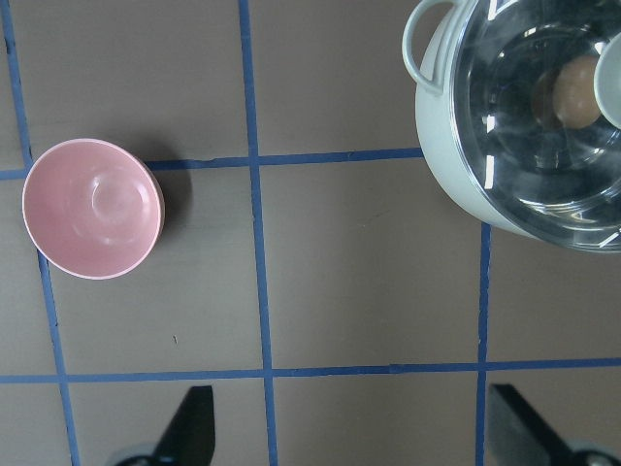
how much the gripper must go left-right, up-down and front-back for touching the egg located at (574,104)? (Unit: cm)
21.0 cm to the right; 14.4 cm up; 23.5 cm forward

